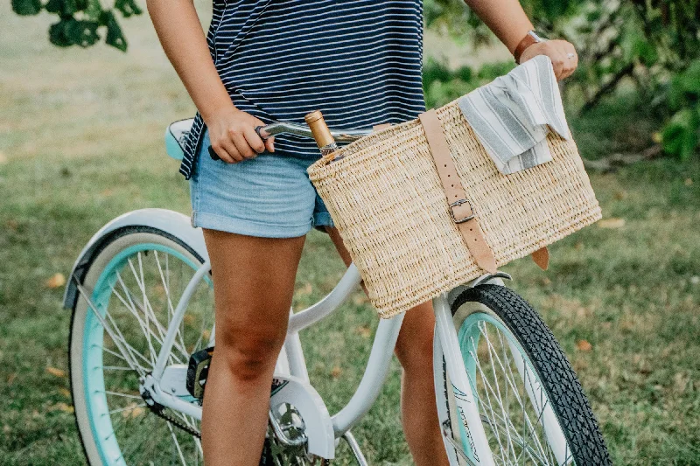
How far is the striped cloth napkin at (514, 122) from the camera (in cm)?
251.0
